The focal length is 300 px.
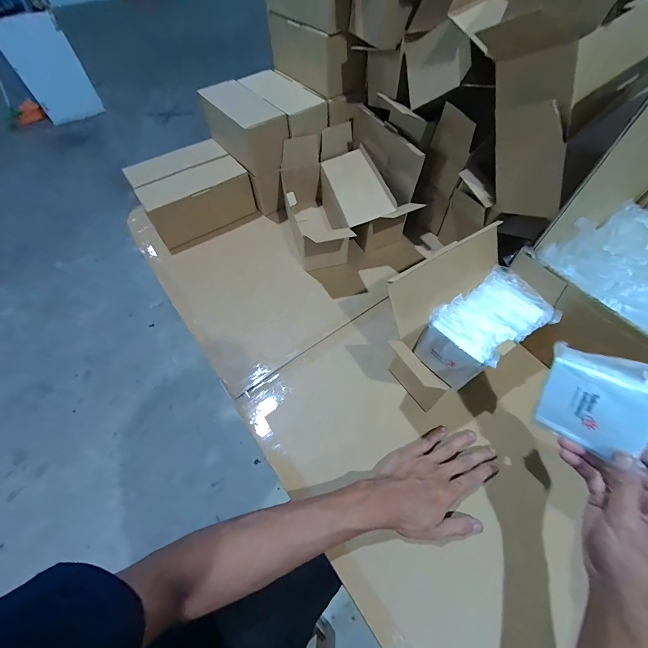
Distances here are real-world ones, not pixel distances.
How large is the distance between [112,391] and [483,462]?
1428mm

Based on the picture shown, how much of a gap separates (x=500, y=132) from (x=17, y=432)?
5.724 ft

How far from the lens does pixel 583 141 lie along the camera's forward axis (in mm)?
343

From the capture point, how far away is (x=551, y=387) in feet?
1.071

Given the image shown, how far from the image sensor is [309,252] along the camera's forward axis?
1.876ft

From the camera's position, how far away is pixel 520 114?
0.374m

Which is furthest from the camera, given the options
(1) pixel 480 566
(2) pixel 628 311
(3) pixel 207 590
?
(2) pixel 628 311

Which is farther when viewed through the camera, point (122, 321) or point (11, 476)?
point (122, 321)

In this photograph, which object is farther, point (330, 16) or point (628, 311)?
point (330, 16)

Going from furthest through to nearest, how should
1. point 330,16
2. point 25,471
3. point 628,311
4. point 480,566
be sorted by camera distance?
1. point 25,471
2. point 330,16
3. point 628,311
4. point 480,566

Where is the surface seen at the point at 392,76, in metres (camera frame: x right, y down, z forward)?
(0.122, -0.441, 0.540)

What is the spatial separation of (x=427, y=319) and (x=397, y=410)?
0.480ft

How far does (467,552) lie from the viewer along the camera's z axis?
361 mm

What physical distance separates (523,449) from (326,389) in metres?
0.296

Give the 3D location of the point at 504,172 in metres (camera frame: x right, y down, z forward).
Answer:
(0.255, -0.214, 0.429)

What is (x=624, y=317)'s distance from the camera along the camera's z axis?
1.222 feet

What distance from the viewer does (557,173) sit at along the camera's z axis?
14.63 inches

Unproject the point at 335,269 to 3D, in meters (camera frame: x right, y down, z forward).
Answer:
(0.024, -0.114, 0.630)

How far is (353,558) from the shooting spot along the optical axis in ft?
1.249

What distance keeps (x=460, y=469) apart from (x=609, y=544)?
154mm

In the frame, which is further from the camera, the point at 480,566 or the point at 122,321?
the point at 122,321

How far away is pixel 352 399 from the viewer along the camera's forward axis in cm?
46.6

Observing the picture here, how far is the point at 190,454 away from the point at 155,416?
8.94 inches
